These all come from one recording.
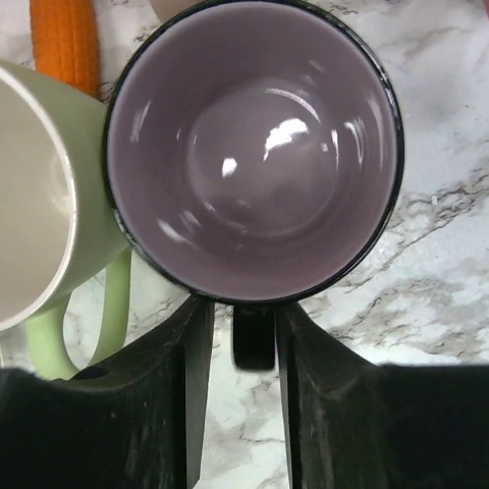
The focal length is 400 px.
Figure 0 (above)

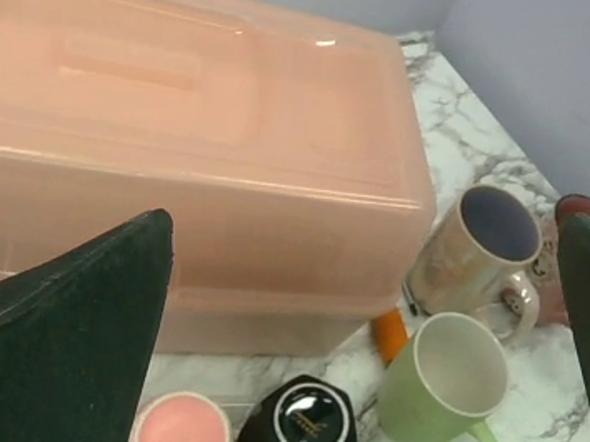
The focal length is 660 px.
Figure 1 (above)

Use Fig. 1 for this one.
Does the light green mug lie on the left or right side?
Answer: right
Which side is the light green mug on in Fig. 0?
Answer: left
